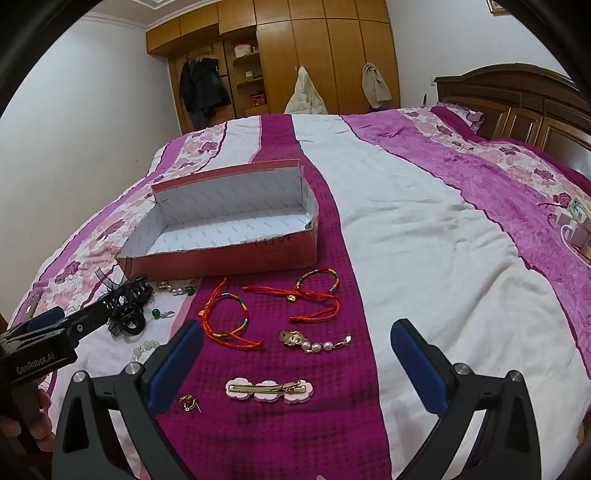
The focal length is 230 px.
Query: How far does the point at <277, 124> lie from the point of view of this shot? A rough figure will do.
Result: 1.07 m
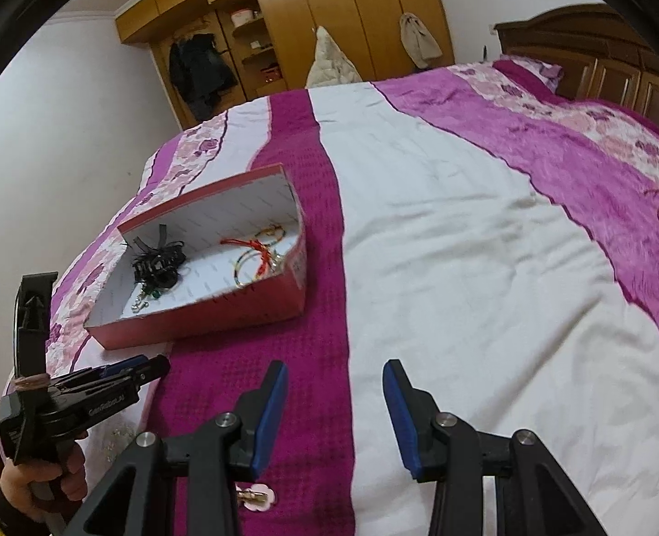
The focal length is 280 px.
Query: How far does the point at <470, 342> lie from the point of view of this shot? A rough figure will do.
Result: 0.17 m
